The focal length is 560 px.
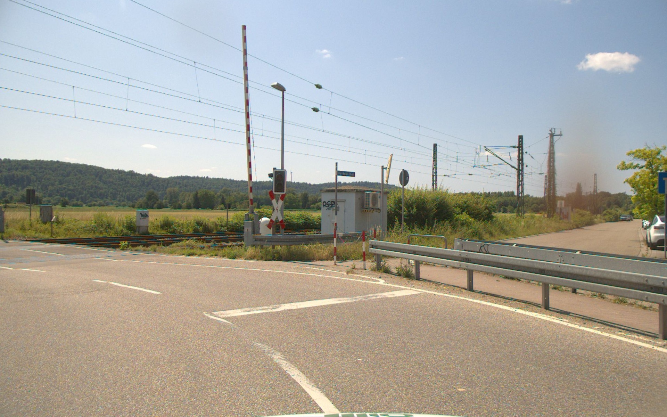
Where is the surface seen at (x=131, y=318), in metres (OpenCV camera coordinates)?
(-2.93, 1.52, 7.93)

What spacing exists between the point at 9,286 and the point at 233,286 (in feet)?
15.4

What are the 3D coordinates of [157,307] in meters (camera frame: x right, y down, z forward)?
(-2.86, 1.53, 8.81)

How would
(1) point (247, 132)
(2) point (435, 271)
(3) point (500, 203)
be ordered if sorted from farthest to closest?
1. (3) point (500, 203)
2. (1) point (247, 132)
3. (2) point (435, 271)

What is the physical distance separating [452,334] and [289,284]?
205 inches

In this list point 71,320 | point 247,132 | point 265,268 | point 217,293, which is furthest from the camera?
point 247,132

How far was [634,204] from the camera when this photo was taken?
128ft

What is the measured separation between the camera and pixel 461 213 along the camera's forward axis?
31499mm

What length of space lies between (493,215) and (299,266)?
24080mm

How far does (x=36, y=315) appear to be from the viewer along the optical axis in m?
8.19

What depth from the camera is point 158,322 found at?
753 centimetres

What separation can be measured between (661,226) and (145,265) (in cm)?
2291

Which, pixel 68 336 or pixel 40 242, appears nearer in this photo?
pixel 68 336

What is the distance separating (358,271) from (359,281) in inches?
91.3

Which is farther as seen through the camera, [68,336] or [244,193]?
[244,193]

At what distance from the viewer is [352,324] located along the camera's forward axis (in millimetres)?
7387

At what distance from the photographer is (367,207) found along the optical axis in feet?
74.6

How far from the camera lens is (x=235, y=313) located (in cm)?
824

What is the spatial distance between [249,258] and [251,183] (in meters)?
2.60

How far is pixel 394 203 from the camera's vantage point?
88.4 ft

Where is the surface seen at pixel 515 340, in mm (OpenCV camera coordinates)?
(2063, 1508, 6578)

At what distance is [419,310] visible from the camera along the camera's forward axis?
27.6 ft
